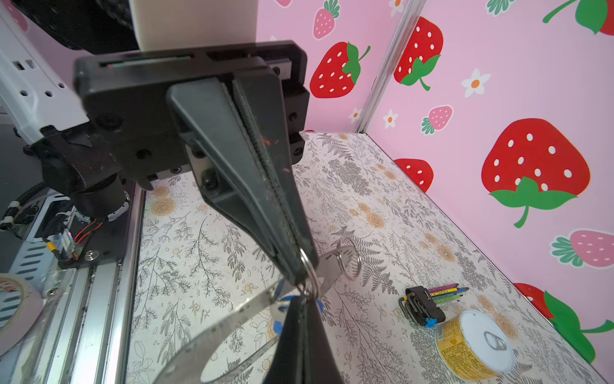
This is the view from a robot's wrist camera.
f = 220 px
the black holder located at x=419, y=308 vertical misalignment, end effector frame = 24.5 centimeters down
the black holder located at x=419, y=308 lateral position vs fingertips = 19.7 centimeters to the right
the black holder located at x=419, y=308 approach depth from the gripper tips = 17.2 centimeters
